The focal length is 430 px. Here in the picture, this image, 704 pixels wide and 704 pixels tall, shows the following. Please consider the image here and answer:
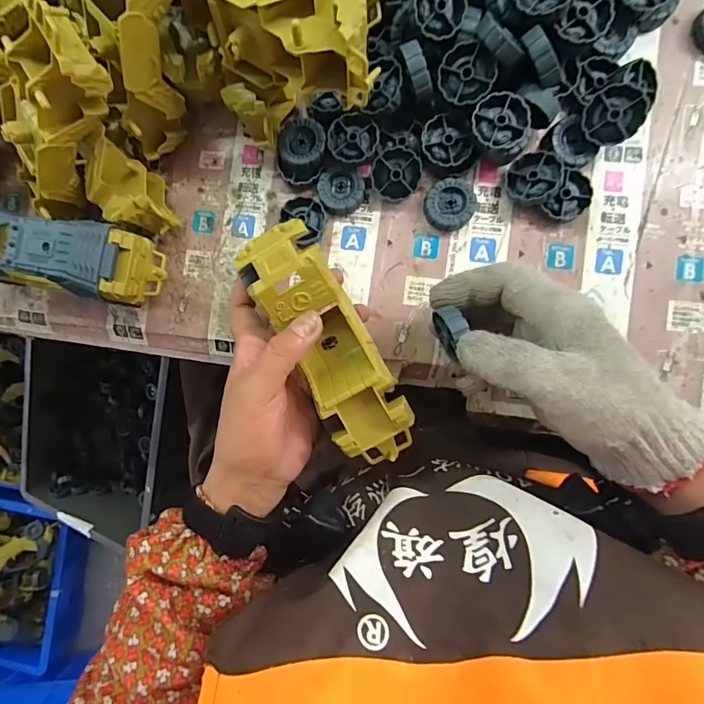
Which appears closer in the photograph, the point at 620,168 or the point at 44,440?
the point at 620,168

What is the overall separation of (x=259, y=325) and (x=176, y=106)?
0.609 feet

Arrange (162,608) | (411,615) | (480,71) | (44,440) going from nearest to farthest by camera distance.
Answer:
(411,615)
(162,608)
(480,71)
(44,440)

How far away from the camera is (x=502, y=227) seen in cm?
35.6

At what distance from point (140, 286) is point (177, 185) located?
0.103 meters

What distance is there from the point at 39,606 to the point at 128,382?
0.615 m

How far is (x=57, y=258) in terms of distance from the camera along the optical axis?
0.929ft

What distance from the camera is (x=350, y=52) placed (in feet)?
0.805

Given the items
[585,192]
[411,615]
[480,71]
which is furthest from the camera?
[585,192]

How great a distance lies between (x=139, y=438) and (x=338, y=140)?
822mm

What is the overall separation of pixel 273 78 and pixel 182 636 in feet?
1.204

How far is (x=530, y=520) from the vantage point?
0.877 feet

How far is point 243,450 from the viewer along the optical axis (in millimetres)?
264

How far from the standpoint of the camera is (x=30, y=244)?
28.3 cm

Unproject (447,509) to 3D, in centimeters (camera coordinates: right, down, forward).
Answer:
(6.1, 10.5, 29.7)

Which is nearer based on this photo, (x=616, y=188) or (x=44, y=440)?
(x=616, y=188)

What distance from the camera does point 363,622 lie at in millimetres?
216

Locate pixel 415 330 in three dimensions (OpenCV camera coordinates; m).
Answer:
(0.049, -0.019, 0.356)

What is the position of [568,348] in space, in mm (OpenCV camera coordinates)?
(123, -2, 263)

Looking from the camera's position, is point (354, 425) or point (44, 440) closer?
point (354, 425)

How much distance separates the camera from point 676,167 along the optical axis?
0.356m

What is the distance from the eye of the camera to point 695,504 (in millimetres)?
268

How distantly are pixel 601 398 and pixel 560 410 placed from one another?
21 millimetres
